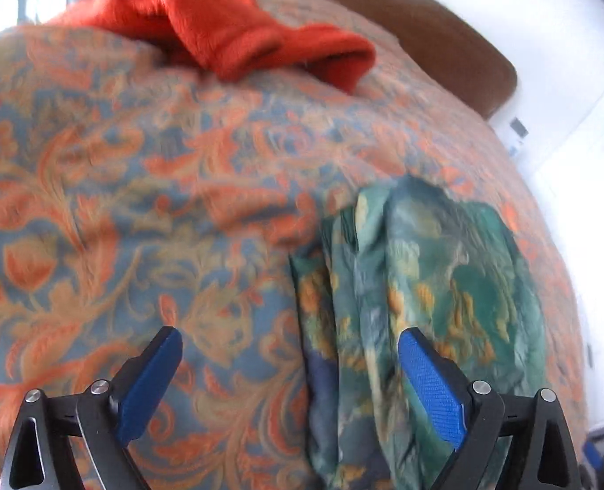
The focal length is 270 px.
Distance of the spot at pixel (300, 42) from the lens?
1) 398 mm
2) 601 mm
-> 1
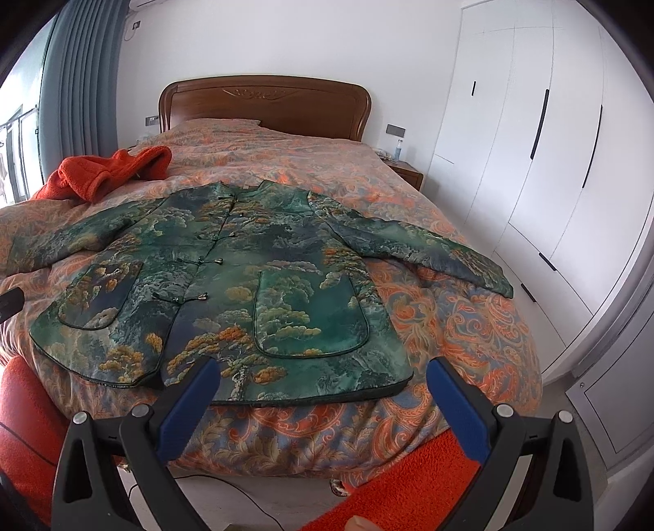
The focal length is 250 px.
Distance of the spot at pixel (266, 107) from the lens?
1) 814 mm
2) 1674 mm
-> 2
